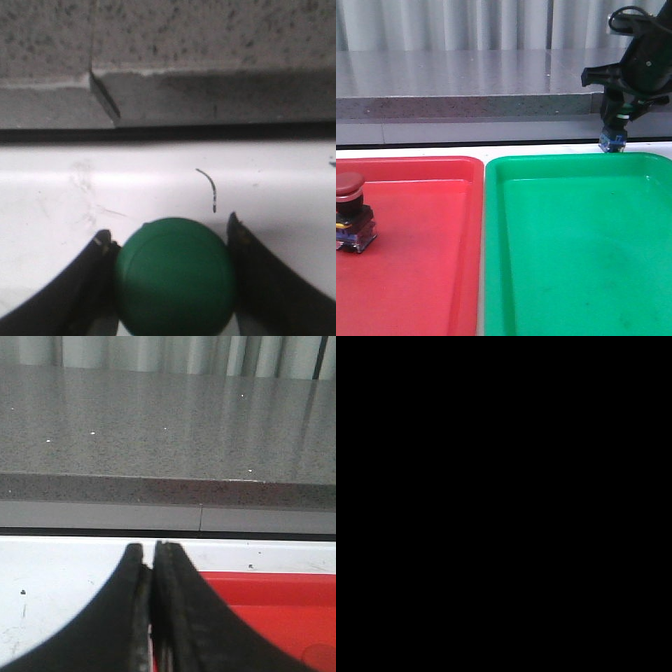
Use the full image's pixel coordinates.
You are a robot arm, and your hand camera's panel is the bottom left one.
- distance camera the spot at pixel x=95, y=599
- 8.9 cm
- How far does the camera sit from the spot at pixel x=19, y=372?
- 101.7 cm
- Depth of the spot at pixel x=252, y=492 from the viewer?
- 56.6 cm
